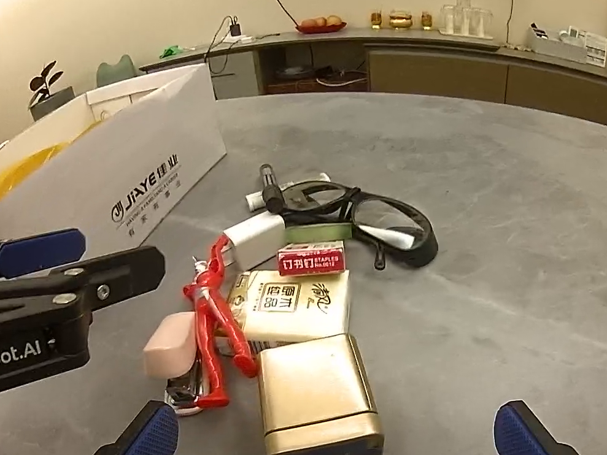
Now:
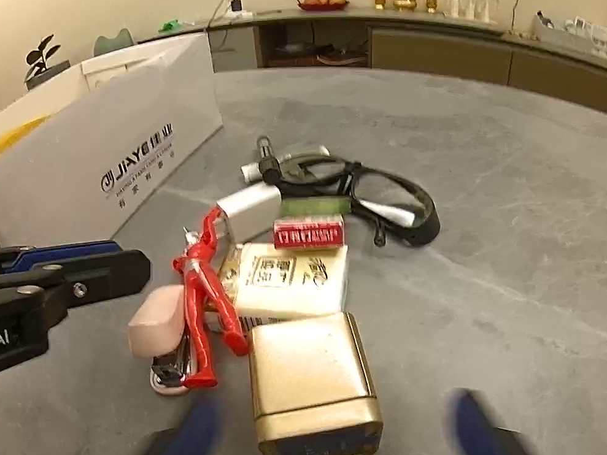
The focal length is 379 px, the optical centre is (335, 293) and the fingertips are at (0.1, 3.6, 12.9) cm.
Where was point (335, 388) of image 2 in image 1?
[338, 404]
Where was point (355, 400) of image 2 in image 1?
[357, 415]
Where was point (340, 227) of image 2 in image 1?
[341, 253]
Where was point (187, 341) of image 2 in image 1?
[199, 364]
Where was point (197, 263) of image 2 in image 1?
[206, 291]
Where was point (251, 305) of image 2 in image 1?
[259, 329]
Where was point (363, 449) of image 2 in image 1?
out of view
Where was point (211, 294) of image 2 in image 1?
[221, 320]
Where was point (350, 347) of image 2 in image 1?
[351, 366]
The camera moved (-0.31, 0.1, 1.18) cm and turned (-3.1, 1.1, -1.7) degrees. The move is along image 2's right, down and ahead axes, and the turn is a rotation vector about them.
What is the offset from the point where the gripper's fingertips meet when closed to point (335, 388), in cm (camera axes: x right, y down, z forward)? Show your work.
Same point in image 1: (338, 404)
Lens distortion: small
Without the rotation = (338, 404) rotated by (3.1, -1.1, 1.7) degrees = (328, 382)
Parallax in x = 328 − 335 = -7 px, too small to triangulate
Depth by eye ≈ 13.6 cm
Right of the camera = (x − centre x) × depth / focal length = (335 − 335) × 13.6 / 379 = 0.0 cm
Down from the camera = (y − centre y) × depth / focal length = (388 − 293) × 13.6 / 379 = 3.4 cm
From the fingertips = (right, down, depth) − fingertips = (0.0, 3.4, 13.6) − (0.1, 3.6, 12.9) = (-0.1, -0.2, 0.7) cm
Between the fingers? maybe
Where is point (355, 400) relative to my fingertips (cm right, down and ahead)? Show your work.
Same point in image 1: (357, 415)
Lens distortion: small
Without the rotation = (357, 415) rotated by (3.1, -1.1, 1.7) degrees = (346, 393)
Parallax in x = 346 − 355 = -9 px, too small to triangulate
Depth by eye ≈ 13.3 cm
Right of the camera = (x − centre x) × depth / focal length = (355 − 335) × 13.3 / 379 = 0.7 cm
Down from the camera = (y − centre y) × depth / focal length = (400 − 293) × 13.3 / 379 = 3.8 cm
From the fingertips = (right, down, depth) − fingertips = (0.7, 3.8, 13.3) − (0.1, 3.6, 12.9) = (0.6, 0.2, 0.4) cm
Between the fingers? yes
